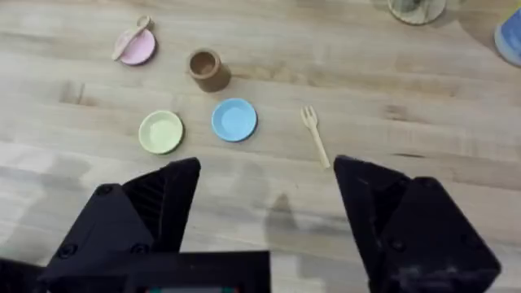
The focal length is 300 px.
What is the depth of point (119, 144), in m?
0.539
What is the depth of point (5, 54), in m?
0.614
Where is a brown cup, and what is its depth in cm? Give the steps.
Location: (210, 74)
Opposite edges: (194, 52), (222, 89)
Size in pixels = √((222 − 194)² + (89 − 52)²) = 46 px
Actual size ≈ 7.8 cm
Depth = focal length × actual size / size in pixels = 300 × 7.8 / 46 = 50.9 cm
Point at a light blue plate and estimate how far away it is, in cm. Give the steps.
Location: (234, 116)
Opposite edges: (212, 120), (256, 120)
Size in pixels = 256 − 212 = 44 px
Actual size ≈ 7.9 cm
Depth = focal length × actual size / size in pixels = 300 × 7.9 / 44 = 53.9 cm
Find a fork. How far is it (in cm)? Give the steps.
Location: (310, 119)
Opposite edges: (305, 107), (329, 167)
Size in pixels = √((329 − 305)² + (167 − 107)²) = 65 px
Actual size ≈ 11.1 cm
Depth = focal length × actual size / size in pixels = 300 × 11.1 / 65 = 51.2 cm
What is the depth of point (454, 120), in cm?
49.0
